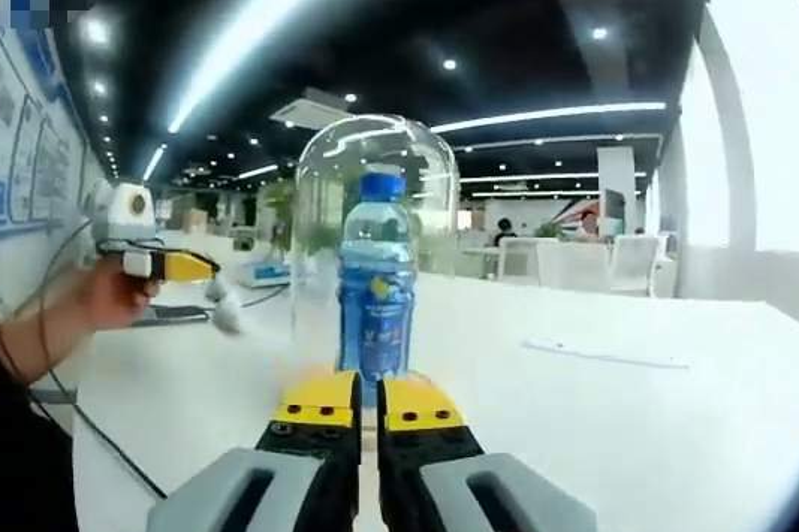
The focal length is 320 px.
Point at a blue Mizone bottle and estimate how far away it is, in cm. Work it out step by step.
Position in the image: (377, 272)
Edge pixels: (339, 289), (411, 290)
Apparent size = sqrt((411 - 339)^2 + (290 - 289)^2) = 72 px
Physical size ≈ 5.9 cm
Distance = focal length * physical size / apparent size = 320 * 5.9 / 72 = 26.2 cm
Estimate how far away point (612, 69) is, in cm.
242.6
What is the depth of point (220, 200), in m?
4.69
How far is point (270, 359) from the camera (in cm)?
36.8
